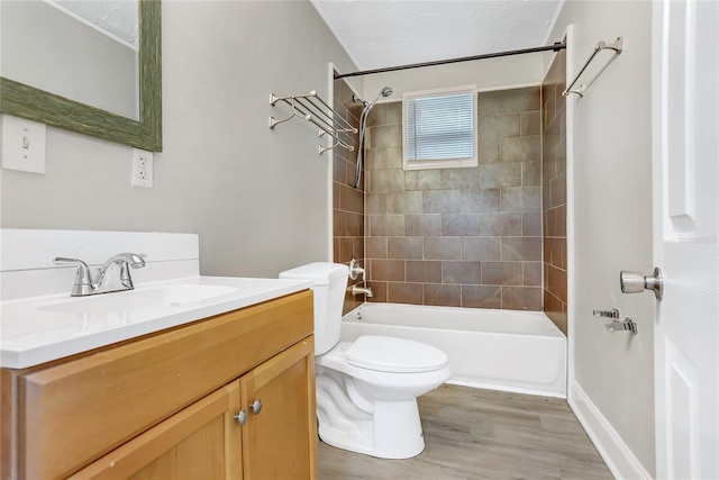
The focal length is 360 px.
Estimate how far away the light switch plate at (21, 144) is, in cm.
84.5
